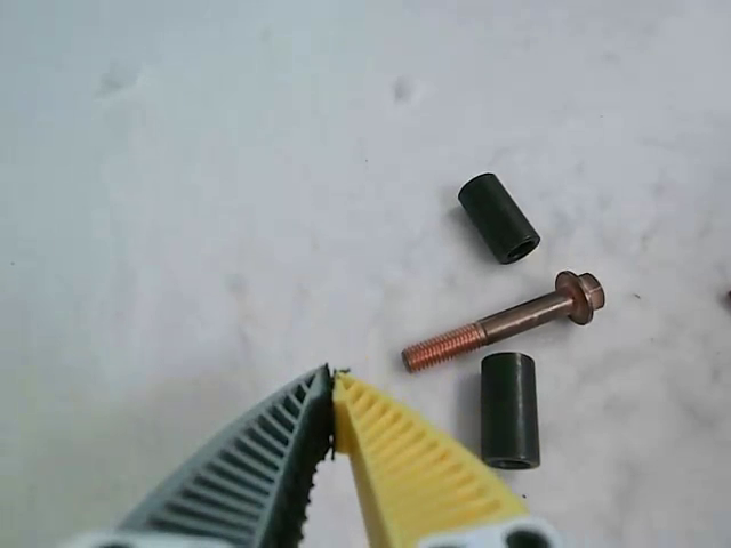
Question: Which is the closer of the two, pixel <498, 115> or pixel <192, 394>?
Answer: Pixel <192, 394>

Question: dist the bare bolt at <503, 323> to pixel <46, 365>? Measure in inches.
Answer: 6.3 inches

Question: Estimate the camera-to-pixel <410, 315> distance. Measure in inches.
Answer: 7.6 inches

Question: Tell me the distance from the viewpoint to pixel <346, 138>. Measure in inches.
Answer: 9.3 inches

